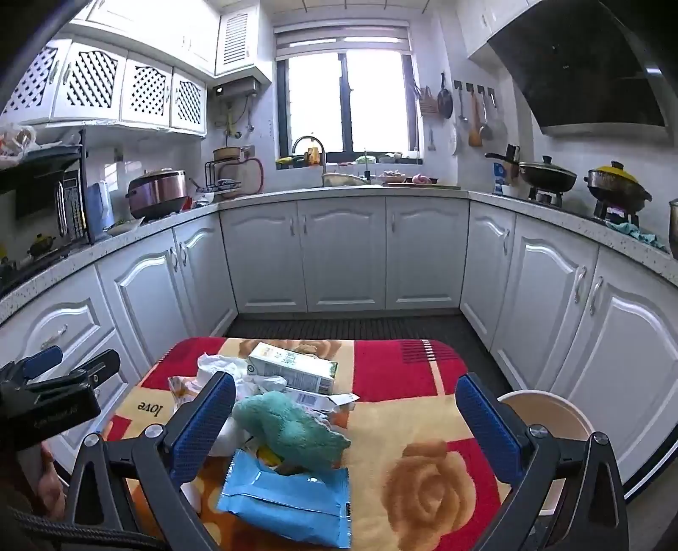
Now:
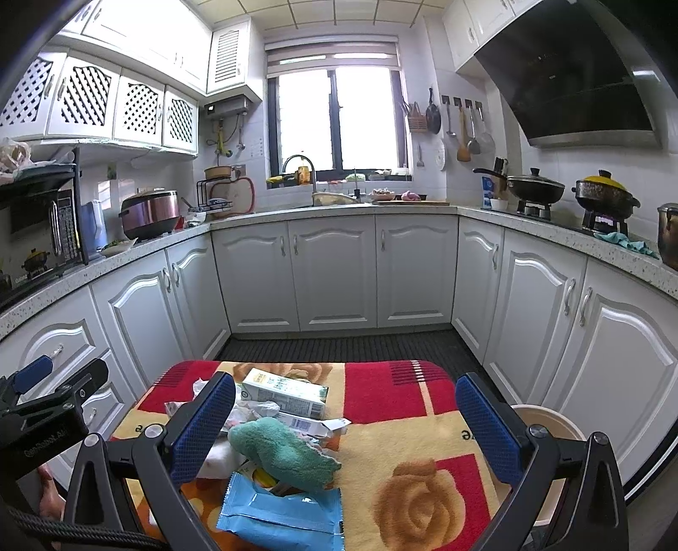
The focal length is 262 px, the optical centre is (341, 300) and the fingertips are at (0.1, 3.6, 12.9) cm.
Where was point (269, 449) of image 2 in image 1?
[275, 425]
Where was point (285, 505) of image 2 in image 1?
[290, 485]
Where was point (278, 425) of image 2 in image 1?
[285, 400]
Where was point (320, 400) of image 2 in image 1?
[329, 375]
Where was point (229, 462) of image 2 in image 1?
[233, 439]
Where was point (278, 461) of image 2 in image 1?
[284, 437]
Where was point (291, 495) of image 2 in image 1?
[296, 474]
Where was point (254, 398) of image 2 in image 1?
[260, 372]
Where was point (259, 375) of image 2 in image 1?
[267, 349]
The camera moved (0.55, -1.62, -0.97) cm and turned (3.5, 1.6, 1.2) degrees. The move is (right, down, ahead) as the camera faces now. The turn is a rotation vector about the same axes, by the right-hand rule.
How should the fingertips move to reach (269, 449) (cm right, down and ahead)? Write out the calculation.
Same point in image 1: (275, 425)
Lens distortion: too large to triangulate
Estimated depth: about 23.0 cm
Right of the camera: about -7.4 cm
Down from the camera: about 15.4 cm
From the fingertips = (right, down, depth) - fingertips = (-7.4, 15.4, 23.0) - (0.1, 3.6, 12.9) = (-7.5, 11.8, 10.1) cm
Between the fingers? no
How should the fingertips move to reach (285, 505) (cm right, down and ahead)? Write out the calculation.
Same point in image 1: (290, 485)
Lens distortion: too large to triangulate
Estimated depth: about 19.6 cm
Right of the camera: about -5.5 cm
Down from the camera: about 20.5 cm
From the fingertips = (right, down, depth) - fingertips = (-5.5, 20.5, 19.6) - (0.1, 3.6, 12.9) = (-5.6, 16.9, 6.7) cm
Between the fingers? no
